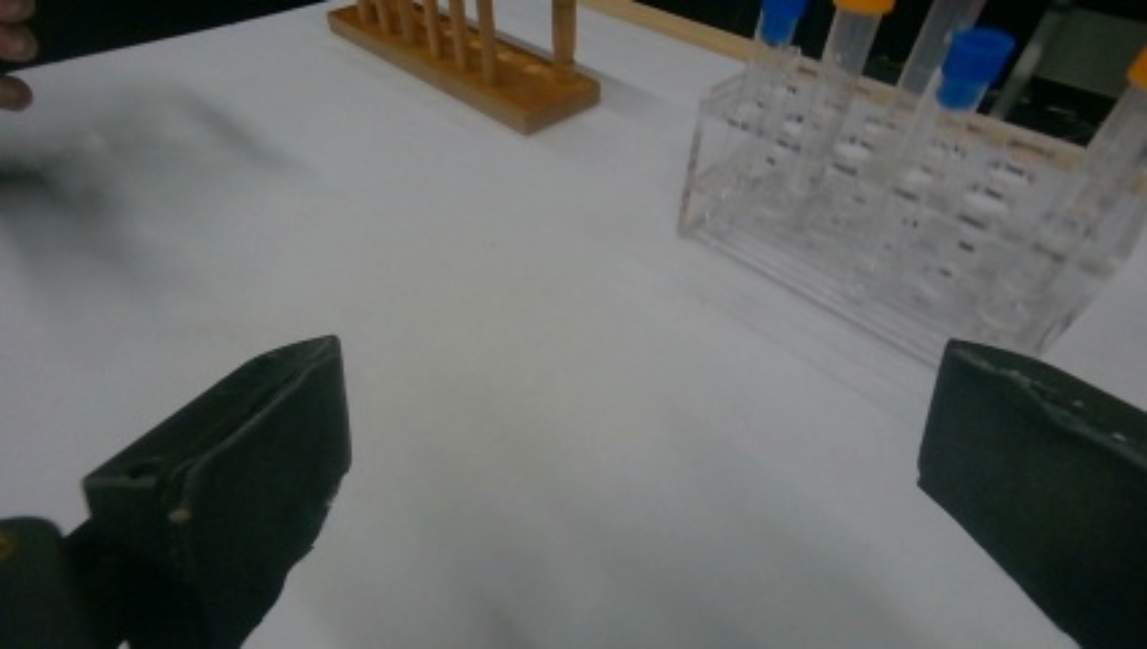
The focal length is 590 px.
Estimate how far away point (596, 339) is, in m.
0.247
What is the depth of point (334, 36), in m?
0.473
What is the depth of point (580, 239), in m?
0.294
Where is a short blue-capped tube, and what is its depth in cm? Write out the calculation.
Location: (980, 47)
Opposite edges: (949, 57), (995, 80)
Size in pixels = √((995 − 949)² + (80 − 57)²) = 51 px
Real size ≈ 1.5 cm
Distance = focal length × real size / size in pixels = 590 × 1.5 / 51 = 17.4 cm
